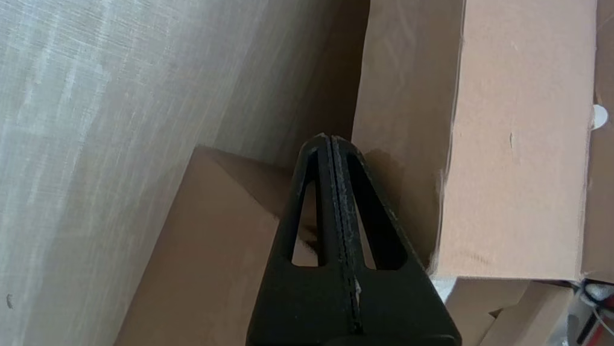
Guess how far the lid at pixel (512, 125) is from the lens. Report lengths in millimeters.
201 millimeters
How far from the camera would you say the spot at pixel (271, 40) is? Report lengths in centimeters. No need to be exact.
22 centimeters
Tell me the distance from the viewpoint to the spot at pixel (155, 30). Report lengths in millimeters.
183 millimeters
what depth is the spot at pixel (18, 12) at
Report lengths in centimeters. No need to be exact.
15 centimeters
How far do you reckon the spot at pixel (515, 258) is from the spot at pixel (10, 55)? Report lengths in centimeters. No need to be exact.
26 centimeters
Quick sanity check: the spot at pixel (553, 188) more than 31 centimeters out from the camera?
No
